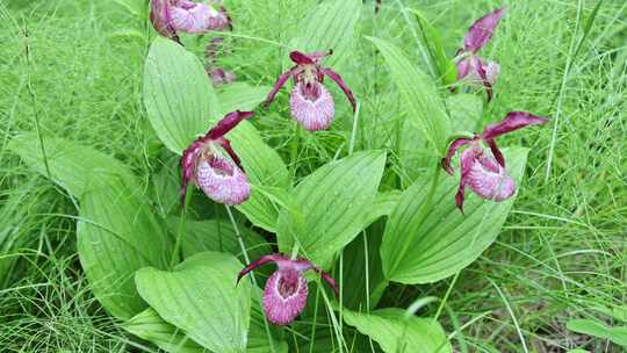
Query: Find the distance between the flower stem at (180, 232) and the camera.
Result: 0.873 metres from the camera.
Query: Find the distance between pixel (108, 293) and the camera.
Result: 0.879 metres from the camera.
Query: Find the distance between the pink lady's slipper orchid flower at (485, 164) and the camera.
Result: 0.825 metres from the camera.
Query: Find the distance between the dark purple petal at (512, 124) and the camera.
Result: 0.791 metres from the camera.
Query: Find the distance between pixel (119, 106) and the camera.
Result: 0.952 metres from the camera.
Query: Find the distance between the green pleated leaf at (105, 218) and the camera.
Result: 0.908 metres from the camera.
